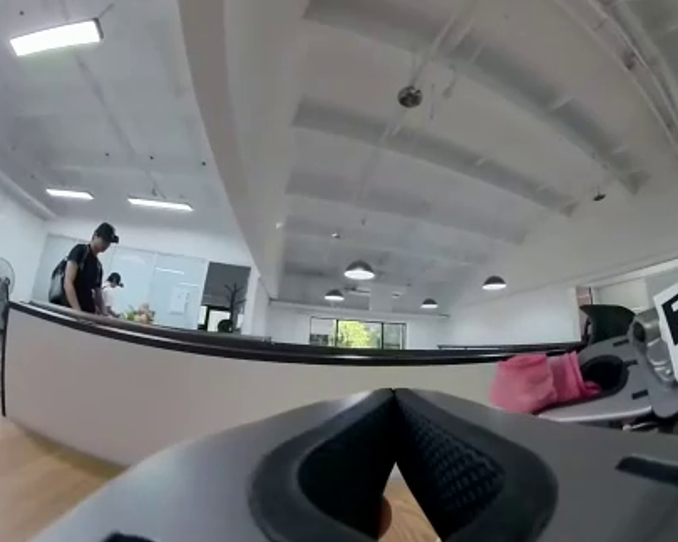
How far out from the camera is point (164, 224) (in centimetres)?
486.0

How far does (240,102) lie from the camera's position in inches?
53.48

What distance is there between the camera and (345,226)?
5578 mm

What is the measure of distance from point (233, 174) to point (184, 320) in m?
3.584

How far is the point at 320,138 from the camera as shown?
3.305 m

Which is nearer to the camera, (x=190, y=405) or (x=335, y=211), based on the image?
(x=190, y=405)

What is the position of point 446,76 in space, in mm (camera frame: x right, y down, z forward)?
(1013, -2029, 2039)

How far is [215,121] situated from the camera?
1.346m

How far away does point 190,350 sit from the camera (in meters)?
0.446

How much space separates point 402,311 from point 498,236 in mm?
3016

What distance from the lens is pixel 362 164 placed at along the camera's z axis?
3.726 meters

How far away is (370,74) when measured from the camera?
2327 millimetres

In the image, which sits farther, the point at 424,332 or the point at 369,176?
the point at 424,332

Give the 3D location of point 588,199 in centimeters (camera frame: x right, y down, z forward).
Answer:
(477.2, -142.1, 334.0)

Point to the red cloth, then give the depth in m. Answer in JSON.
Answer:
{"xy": [539, 382], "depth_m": 0.165}

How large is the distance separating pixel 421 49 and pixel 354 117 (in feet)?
4.324

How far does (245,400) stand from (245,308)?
461.2cm
